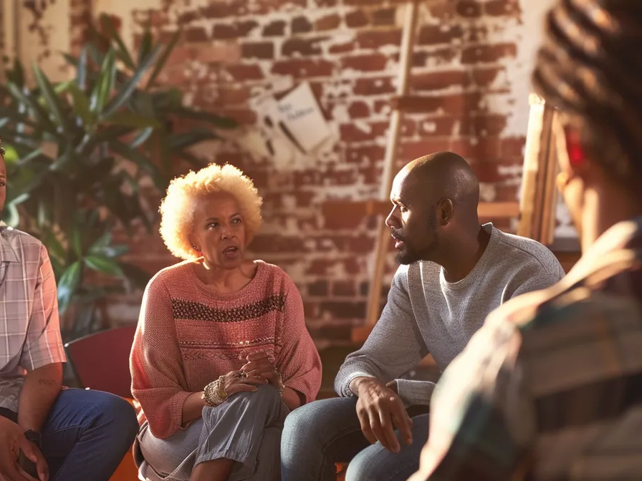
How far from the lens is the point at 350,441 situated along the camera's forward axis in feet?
8.02

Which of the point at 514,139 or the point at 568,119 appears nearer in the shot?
the point at 568,119

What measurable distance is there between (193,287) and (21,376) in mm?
560

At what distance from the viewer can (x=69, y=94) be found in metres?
3.92

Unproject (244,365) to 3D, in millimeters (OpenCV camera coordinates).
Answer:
(-195, 320, 2616)

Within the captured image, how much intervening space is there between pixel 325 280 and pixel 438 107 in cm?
84

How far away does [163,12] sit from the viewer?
14.5 feet

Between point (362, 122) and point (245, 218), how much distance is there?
136cm

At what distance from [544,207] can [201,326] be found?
1.47m

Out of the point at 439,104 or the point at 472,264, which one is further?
the point at 439,104

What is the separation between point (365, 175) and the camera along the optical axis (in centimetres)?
418

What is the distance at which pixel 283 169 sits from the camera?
427 cm

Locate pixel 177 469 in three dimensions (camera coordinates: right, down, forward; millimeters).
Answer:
(-362, 580, 2573)

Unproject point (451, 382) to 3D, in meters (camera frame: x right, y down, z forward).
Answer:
(0.11, 0.13, 0.94)

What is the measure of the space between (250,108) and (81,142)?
29.5 inches

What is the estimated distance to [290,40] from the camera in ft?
13.9

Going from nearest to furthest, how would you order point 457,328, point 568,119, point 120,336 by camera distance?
1. point 568,119
2. point 457,328
3. point 120,336

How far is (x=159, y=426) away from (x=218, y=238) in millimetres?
535

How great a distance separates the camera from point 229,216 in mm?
2822

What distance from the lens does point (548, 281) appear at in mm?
2369

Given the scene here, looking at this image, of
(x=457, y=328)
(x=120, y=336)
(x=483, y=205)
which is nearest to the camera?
(x=457, y=328)

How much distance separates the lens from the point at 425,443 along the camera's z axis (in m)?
2.24

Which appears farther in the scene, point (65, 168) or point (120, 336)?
point (65, 168)
